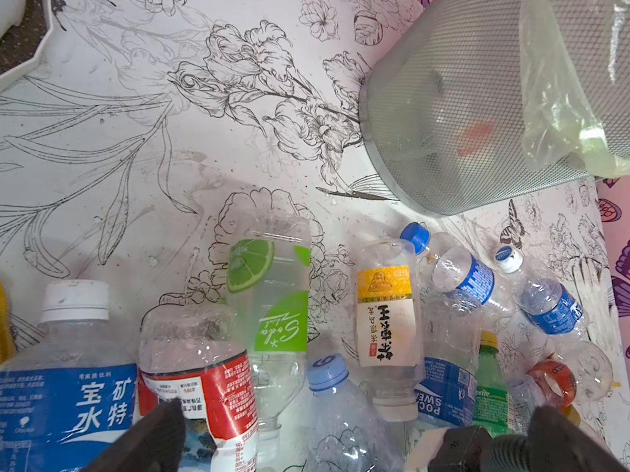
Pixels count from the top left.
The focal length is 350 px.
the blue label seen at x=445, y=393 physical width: 5 cm
